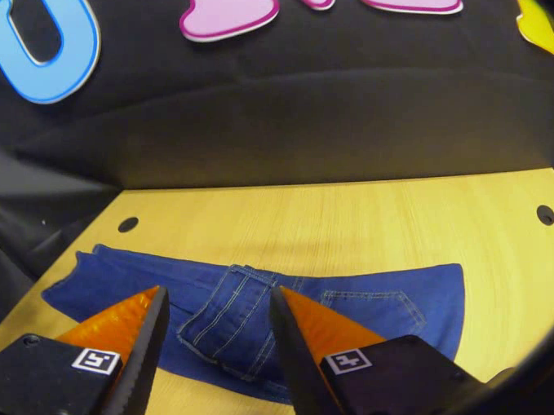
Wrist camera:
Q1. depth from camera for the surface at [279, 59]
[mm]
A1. 275

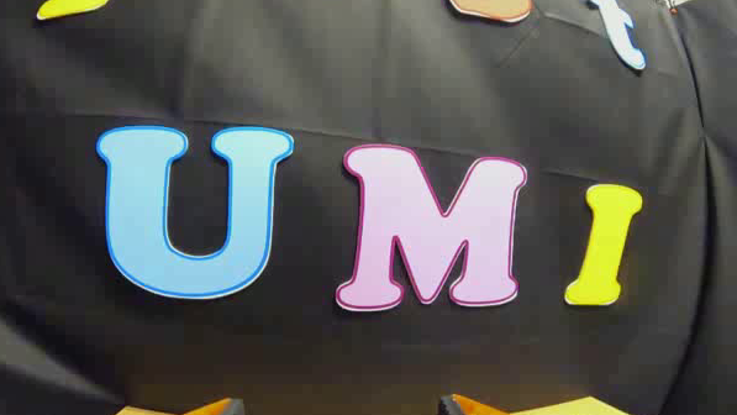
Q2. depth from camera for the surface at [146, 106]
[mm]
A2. 545

